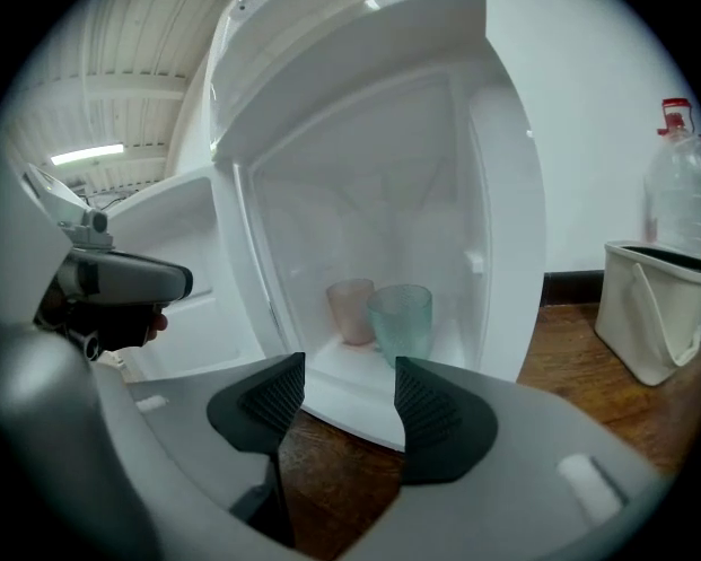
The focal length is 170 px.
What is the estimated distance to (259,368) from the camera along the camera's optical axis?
0.068m

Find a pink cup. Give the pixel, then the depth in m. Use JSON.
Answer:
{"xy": [351, 310], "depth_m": 0.258}

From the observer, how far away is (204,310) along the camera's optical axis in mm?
223

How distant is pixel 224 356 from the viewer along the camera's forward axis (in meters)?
0.248

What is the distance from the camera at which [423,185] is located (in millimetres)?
233

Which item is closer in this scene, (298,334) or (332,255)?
(298,334)

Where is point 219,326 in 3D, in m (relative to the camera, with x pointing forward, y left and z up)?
(0.237, 0.216, -0.078)

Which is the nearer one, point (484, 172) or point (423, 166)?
point (484, 172)

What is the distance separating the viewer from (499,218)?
0.287 feet

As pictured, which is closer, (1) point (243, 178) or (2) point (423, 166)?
(1) point (243, 178)

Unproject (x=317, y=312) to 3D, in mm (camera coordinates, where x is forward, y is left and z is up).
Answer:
(280, 55, -53)

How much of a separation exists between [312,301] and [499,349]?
0.813ft

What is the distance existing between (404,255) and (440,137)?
7.59 inches

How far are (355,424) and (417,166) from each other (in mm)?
381

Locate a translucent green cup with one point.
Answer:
[403,317]

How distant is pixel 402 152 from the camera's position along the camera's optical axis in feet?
0.714

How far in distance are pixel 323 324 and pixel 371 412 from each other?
158 millimetres

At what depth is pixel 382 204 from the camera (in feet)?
0.911

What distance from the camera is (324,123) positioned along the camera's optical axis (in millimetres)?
119
